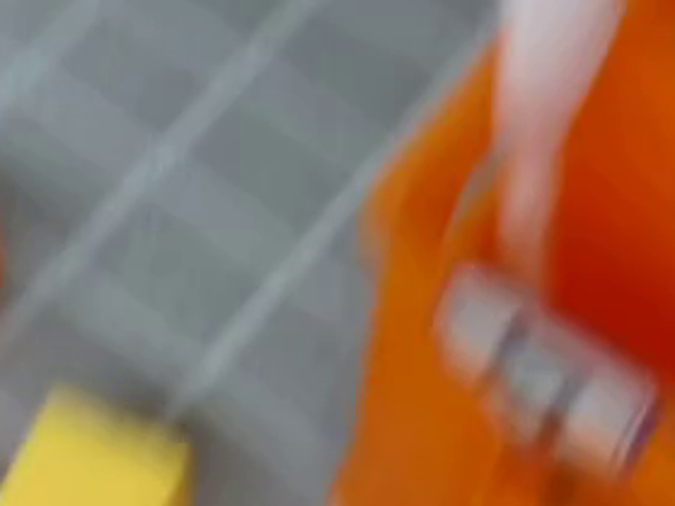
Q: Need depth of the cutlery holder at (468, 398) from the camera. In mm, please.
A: 281 millimetres
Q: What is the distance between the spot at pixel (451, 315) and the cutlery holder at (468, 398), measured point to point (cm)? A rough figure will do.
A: 2 centimetres
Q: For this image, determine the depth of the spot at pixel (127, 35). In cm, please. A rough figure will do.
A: 42 centimetres
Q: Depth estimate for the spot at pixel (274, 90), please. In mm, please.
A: 412 millimetres
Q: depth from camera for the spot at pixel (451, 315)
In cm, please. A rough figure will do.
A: 27 centimetres
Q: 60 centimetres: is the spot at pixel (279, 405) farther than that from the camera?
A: nope
